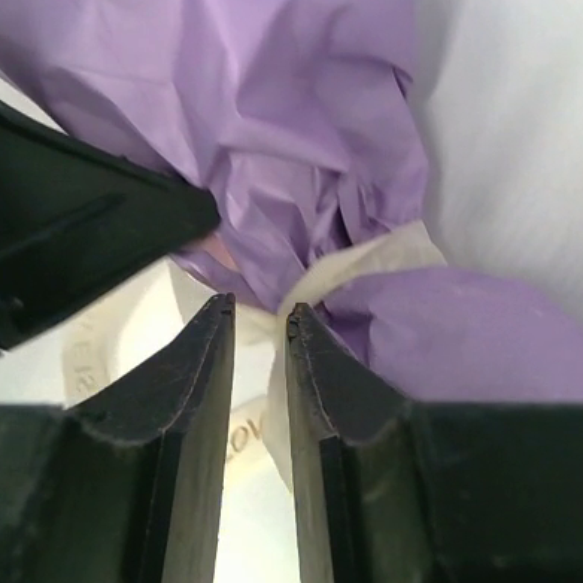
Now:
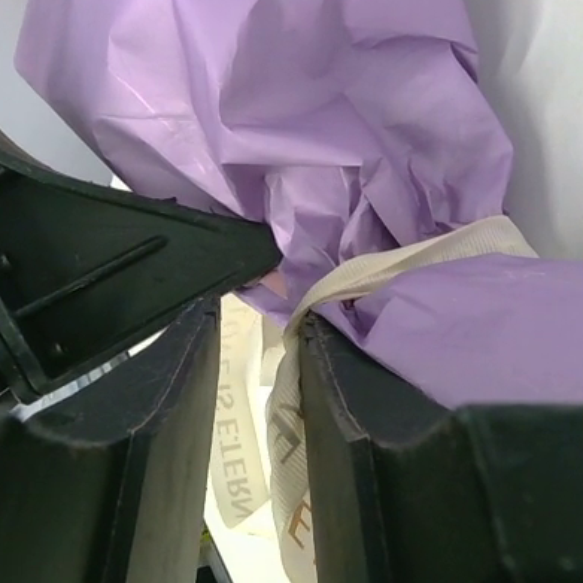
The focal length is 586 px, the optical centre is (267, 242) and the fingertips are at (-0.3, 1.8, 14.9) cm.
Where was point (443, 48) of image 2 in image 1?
[388, 70]
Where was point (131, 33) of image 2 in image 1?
out of view
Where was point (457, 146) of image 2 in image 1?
[387, 155]
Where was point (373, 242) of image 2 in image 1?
[332, 237]
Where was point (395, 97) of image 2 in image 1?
[348, 105]
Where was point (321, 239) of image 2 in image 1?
[283, 225]
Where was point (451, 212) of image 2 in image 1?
[377, 210]
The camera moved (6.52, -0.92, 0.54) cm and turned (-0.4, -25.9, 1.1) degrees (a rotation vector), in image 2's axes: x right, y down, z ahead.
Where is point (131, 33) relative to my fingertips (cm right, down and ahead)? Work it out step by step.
Match in image 1: out of view, so can't triangulate
Depth by eye ≈ 15.4 cm
Right of the camera = (x − centre x) × depth / focal length = (131 − 267) × 15.4 / 586 = -3.6 cm
Down from the camera = (y − centre y) × depth / focal length = (33 − 242) × 15.4 / 586 = -5.5 cm
From the fingertips = (right, down, depth) − fingertips = (-3.6, -5.5, 15.4) − (-0.3, 1.8, 14.9) = (-3.3, -7.3, 0.5) cm
Between the fingers? no
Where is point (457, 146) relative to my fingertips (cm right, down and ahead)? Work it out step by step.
Match in image 1: (387, 155)
Lens distortion: small
Corrected for the turn = (387, 155) rotated by (0.4, 25.9, -1.1) degrees = (714, 124)
Disparity in x = 714 − 457 = 257 px
Pixels from centre = 714 − 267 = 447 px
Depth = (focal length × move right − pixels from centre × move ahead) / disparity = (586 × 6.52 − 447 × 0.54) / 257 = (3820.72 − 241.38) / 257 = 3579.34 / 257 = 13.9 cm
Right of the camera = (x − centre x) × depth / focal length = (457 − 267) × 13.9 / 586 = 4.5 cm
Down from the camera = (y − centre y) × depth / focal length = (146 − 242) × 13.9 / 586 = -2.3 cm
From the fingertips = (right, down, depth) − fingertips = (4.5, -2.3, 13.9) − (-0.3, 1.8, 14.9) = (4.8, -4.1, -1.0) cm
Between the fingers? no
